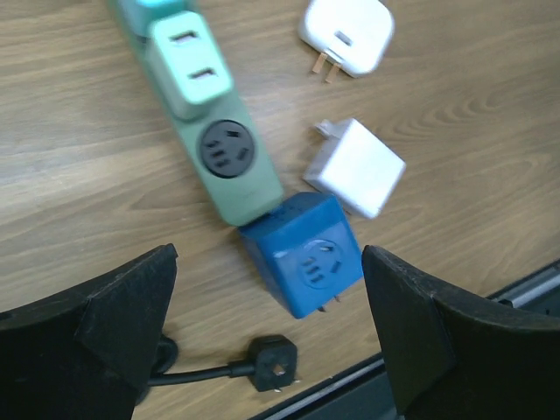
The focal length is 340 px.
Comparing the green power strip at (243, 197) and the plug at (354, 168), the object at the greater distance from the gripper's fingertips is the plug.
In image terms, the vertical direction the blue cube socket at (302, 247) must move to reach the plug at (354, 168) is up.
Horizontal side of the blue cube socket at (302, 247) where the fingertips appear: left
